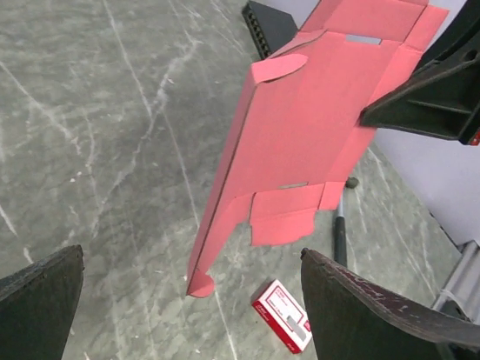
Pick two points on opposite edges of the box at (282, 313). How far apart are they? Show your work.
Real span ≈ 6.9 cm
Edges: (263, 291), (308, 342)
Span in pixels = √((308 - 263)² + (342 - 291)²) = 68 px
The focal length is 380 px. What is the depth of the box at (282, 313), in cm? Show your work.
Distance from the camera = focal length · real span / span in pixels = 380 · 6.9 / 68 = 38.6 cm
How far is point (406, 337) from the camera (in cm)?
7.0
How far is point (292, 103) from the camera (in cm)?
25.1
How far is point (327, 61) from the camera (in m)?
0.241
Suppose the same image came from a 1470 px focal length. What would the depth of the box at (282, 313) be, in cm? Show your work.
Distance from the camera = focal length · real span / span in pixels = 1470 · 6.9 / 68 = 149.2 cm
